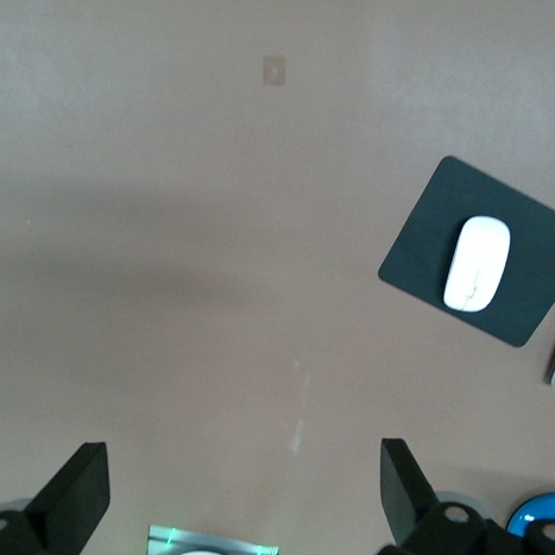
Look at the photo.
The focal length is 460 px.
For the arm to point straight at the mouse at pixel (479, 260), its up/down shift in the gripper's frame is 4.7 centimeters up.
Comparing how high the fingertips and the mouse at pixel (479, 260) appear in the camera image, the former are lower.
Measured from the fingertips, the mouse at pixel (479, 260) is 43.3 centimeters away.
